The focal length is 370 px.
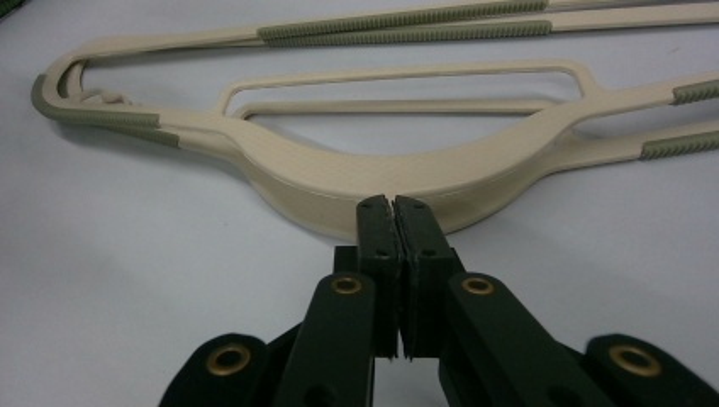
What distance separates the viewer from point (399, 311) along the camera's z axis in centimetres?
7.9

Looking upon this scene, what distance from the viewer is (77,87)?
0.216 m

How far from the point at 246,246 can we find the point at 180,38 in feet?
0.478

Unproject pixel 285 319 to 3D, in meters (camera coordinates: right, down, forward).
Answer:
(-0.026, 0.041, 0.130)

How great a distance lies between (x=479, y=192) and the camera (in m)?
0.116

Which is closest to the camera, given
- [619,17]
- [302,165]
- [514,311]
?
[514,311]

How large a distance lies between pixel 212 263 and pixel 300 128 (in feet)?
0.240

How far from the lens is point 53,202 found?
178mm

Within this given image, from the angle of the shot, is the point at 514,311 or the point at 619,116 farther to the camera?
the point at 619,116

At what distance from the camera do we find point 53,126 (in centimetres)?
20.5

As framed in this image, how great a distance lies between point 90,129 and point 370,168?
17.6 cm

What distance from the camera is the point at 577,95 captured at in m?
0.158

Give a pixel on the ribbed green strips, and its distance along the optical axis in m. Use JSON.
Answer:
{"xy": [399, 26], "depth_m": 0.192}

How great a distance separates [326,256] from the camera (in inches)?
5.39

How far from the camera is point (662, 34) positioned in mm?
166

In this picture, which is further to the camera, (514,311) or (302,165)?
(302,165)

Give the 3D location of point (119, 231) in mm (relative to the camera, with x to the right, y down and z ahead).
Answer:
(-107, 13, 163)

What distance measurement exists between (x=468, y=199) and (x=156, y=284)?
0.125m
